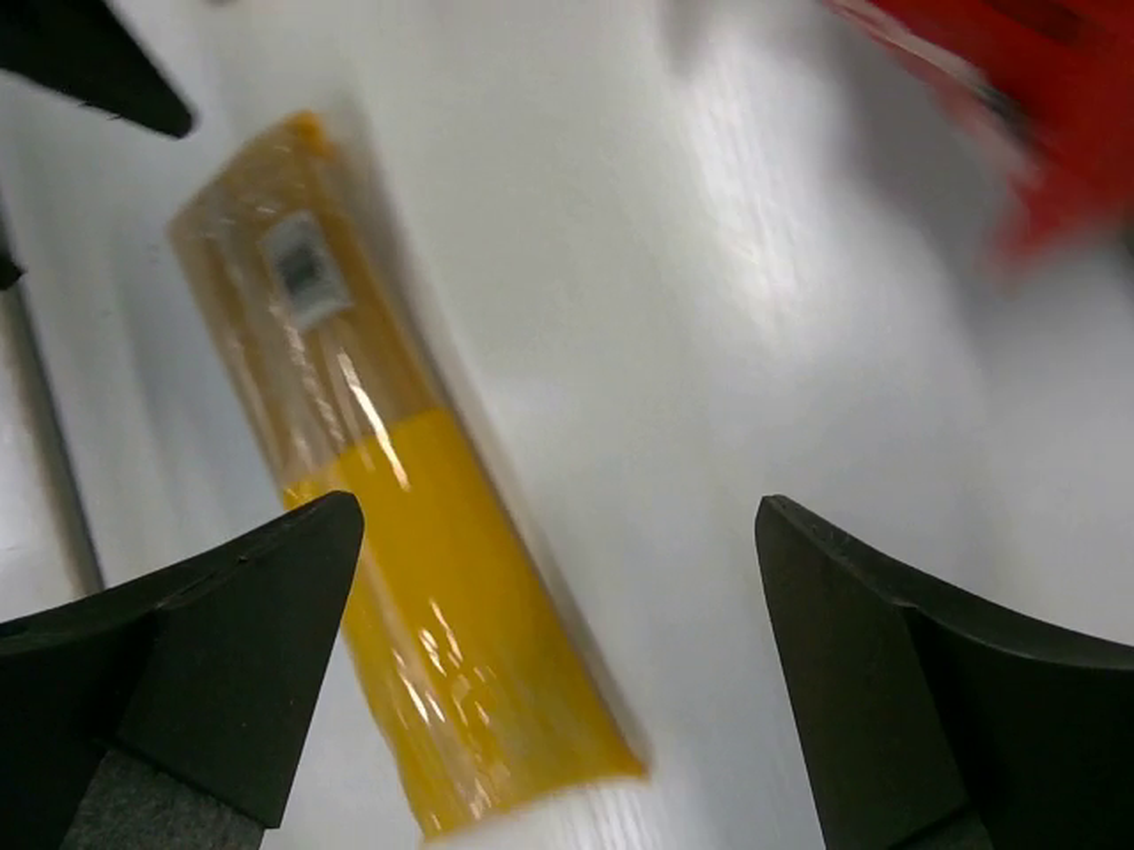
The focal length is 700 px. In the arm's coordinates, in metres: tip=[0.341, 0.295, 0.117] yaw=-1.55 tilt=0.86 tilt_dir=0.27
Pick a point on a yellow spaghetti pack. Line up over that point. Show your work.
Yellow spaghetti pack: pixel (493, 718)
Spot straight below the gripper: (647, 461)
Error right in the image ≈ -0.048 m
Error up in the image ≈ -0.088 m
Image right, in the arm's axes = (cos(yaw), sin(yaw)) = (cos(-1.55), sin(-1.55)) = (0.021, -1.000)
Image up, in the arm's axes = (-sin(yaw), cos(yaw)) = (1.000, 0.021)
Move = error right × image right + error up × image up = -0.048 × (0.021, -1.000) + (-0.088) × (1.000, 0.021) = (-0.089, 0.046) m
Goal = tip + move = (0.341, 0.295) + (-0.089, 0.046) = (0.252, 0.341) m
Length of the move = √((-0.089)² + 0.046²) = 0.100 m
Lined up before moving (within 0.02 m)? 0.100 ≥ 0.02, so no
